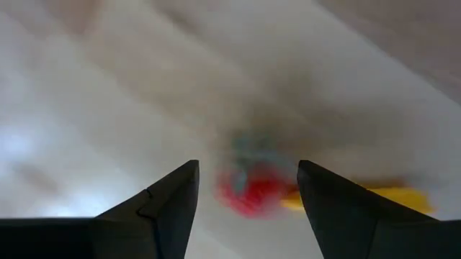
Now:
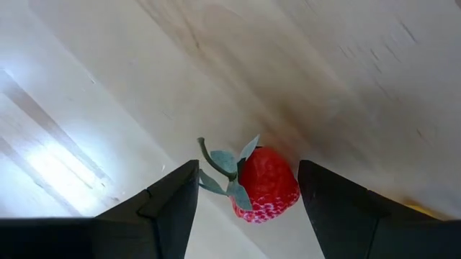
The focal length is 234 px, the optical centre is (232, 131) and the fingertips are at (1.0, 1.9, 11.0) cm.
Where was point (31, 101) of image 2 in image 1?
[37, 171]
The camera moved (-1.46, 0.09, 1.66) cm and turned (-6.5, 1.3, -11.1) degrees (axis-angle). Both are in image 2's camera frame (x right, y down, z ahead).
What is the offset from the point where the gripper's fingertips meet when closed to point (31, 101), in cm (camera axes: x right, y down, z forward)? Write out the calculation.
Same point in image 1: (37, 171)
Lens distortion: small
Without the rotation = (37, 171) rotated by (6.5, -1.3, 11.1) degrees = (27, 106)
Parallax in y = 106 − 101 = 5 px, too small to triangulate
Estimated depth ≈ 14.8 cm
Right of the camera ≈ -12.9 cm
Down from the camera ≈ -1.9 cm
Offset = (right, down, depth) − fingertips = (-12.9, -1.9, 14.8) − (1.0, 1.9, 11.0) = (-13.9, -3.8, 3.8) cm
Between the fingers? no
